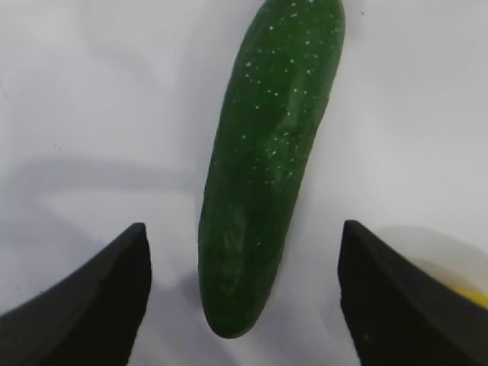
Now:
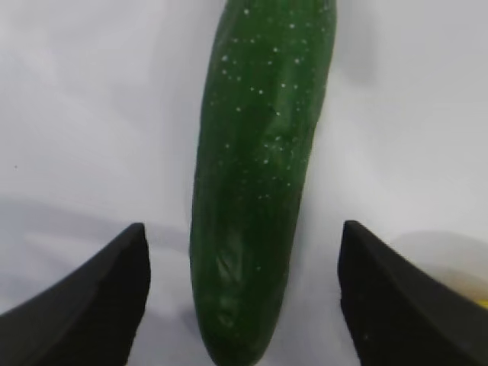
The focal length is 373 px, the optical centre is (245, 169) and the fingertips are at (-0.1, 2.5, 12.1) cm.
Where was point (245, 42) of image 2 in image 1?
[267, 52]
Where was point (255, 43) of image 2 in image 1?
[276, 54]
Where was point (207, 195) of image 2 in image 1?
[220, 178]
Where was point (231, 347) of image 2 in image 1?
[227, 314]
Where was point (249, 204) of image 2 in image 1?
[256, 188]
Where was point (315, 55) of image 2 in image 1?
[323, 67]
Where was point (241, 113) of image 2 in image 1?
[258, 110]
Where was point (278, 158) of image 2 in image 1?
[284, 150]
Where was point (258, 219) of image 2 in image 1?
[262, 201]
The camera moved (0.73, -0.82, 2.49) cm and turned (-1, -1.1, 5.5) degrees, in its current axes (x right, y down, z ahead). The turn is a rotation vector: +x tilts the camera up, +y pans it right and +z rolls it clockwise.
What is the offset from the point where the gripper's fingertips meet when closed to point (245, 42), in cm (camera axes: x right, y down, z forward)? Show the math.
In image 1: (267, 52)
Lens distortion: small
Without the rotation = (267, 52) rotated by (1, 1.1, -5.5) degrees = (263, 43)
Disparity in x = 263 - 245 = 18 px
Pixels from centre = 263 - 245 = 18 px
Depth = (focal length × move right - pixels from centre × move ahead) / disparity = (373 × 0.73 - 18 × 2.49) / 18 = (272.29 - 44.82) / 18 = 227.47 / 18 = 12.6 cm
Right of the camera = (x - centre x) × depth / focal length = (245 - 245) × 12.6 / 373 = 0.0 cm
Down from the camera = (y - centre y) × depth / focal length = (42 - 169) × 12.6 / 373 = -4.3 cm
From the fingertips = (right, down, depth) - fingertips = (0.0, -4.3, 12.6) - (-0.1, 2.5, 12.1) = (0.1, -6.8, 0.5) cm
Between the fingers? no
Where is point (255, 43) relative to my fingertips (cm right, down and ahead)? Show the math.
In image 1: (276, 54)
Lens distortion: small
Without the rotation = (276, 54) rotated by (1, 1.1, -5.5) degrees = (272, 44)
Disparity in x = 272 - 255 = 17 px
Pixels from centre = 272 - 245 = 27 px
Depth = (focal length × move right - pixels from centre × move ahead) / disparity = (373 × 0.73 - 27 × 2.49) / 17 = (272.29 - 67.23) / 17 = 205.06 / 17 = 12.1 cm
Right of the camera = (x - centre x) × depth / focal length = (255 - 245) × 12.1 / 373 = 0.3 cm
Down from the camera = (y - centre y) × depth / focal length = (43 - 169) × 12.1 / 373 = -4.1 cm
From the fingertips = (right, down, depth) - fingertips = (0.3, -4.1, 12.1) - (-0.1, 2.5, 12.1) = (0.4, -6.6, 0.0) cm
Between the fingers? no
